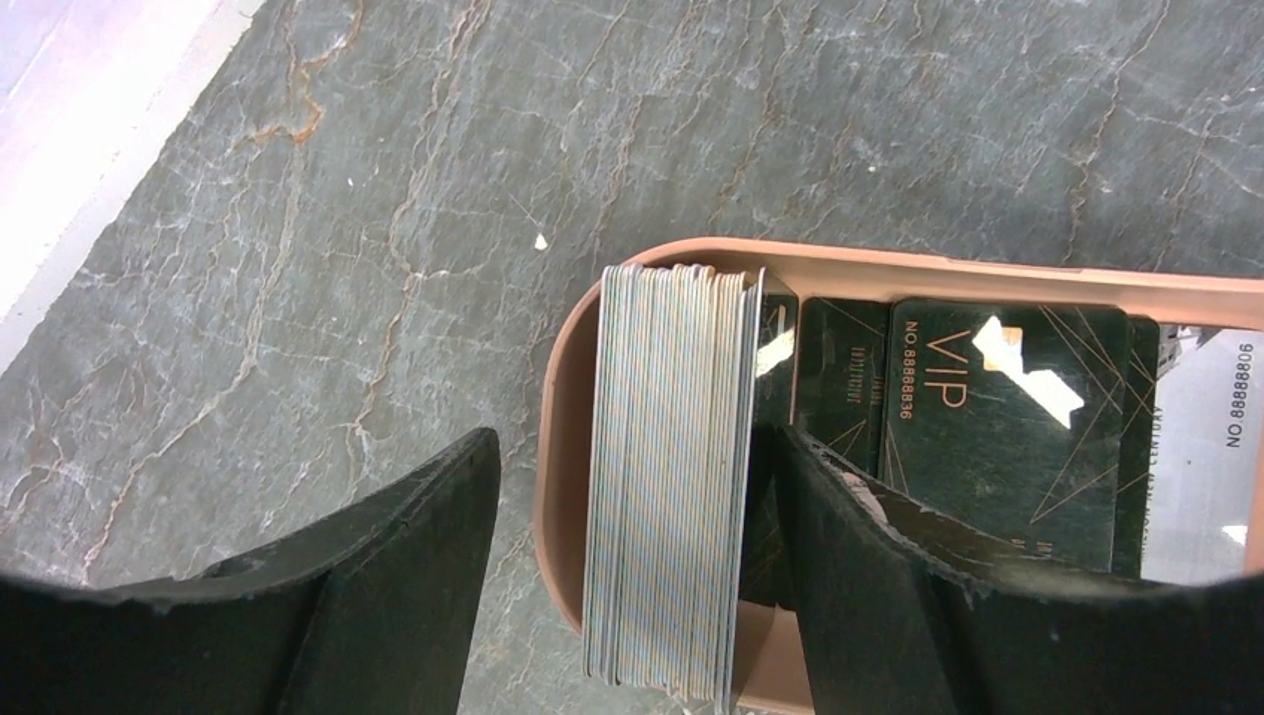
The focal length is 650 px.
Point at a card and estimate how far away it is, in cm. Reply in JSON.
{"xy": [1006, 373], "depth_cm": 15.8}
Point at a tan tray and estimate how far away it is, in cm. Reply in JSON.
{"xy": [1230, 297], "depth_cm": 13.7}
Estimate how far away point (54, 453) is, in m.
0.228
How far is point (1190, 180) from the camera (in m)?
0.159
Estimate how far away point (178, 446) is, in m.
0.218
